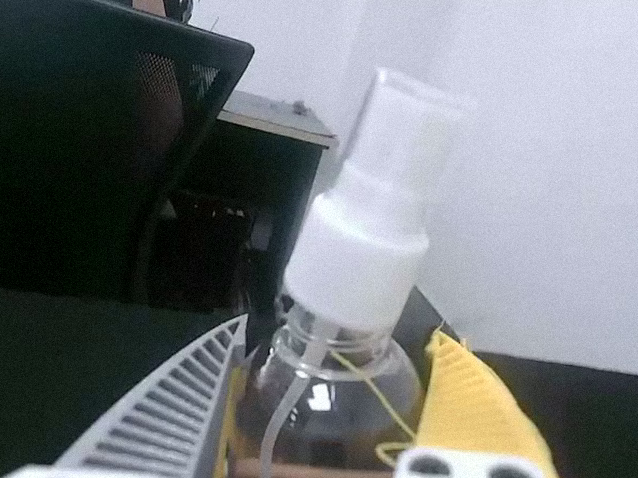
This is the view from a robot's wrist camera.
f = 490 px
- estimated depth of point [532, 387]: 36.3 cm
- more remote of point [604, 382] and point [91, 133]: point [91, 133]
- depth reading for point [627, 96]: 68.7 cm
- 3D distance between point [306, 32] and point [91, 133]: 107.3 cm
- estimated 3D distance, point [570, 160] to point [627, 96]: 11.7 cm
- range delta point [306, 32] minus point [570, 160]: 69.2 cm
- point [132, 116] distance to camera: 54.5 cm
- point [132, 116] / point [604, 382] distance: 52.7 cm
